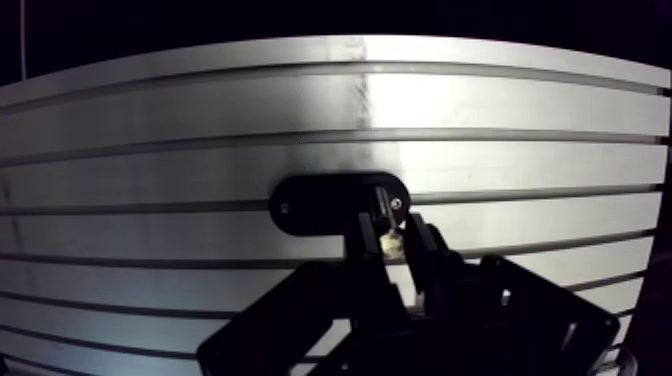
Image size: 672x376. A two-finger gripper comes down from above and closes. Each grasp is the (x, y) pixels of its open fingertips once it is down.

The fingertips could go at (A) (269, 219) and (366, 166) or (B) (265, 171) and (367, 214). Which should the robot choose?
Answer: B

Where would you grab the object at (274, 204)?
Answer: [[257, 184], [372, 208]]

